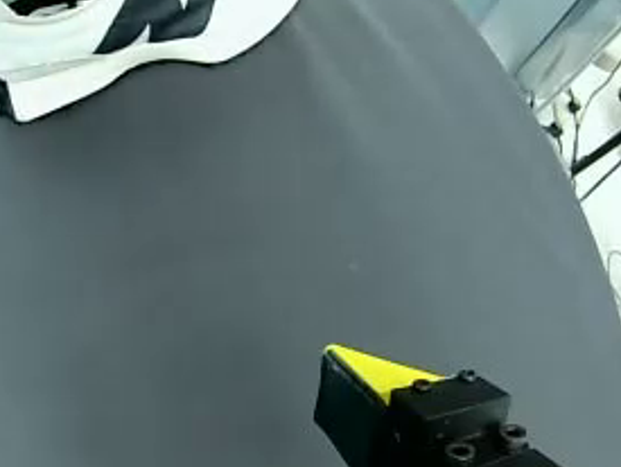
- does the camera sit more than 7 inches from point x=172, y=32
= Yes
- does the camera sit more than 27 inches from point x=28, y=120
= No
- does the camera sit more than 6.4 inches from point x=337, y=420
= No
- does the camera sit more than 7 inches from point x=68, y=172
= Yes
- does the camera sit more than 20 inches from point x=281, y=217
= No
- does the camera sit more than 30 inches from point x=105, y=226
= No
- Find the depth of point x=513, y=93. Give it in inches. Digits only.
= 17.7
